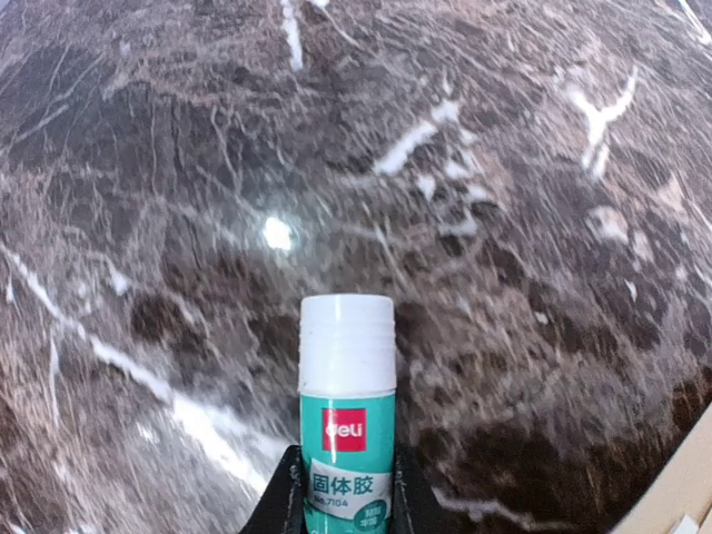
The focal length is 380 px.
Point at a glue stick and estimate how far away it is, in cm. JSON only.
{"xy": [347, 338], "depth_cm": 8.6}
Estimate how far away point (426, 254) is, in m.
0.109
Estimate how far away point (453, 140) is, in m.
0.116
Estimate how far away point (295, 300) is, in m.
0.110
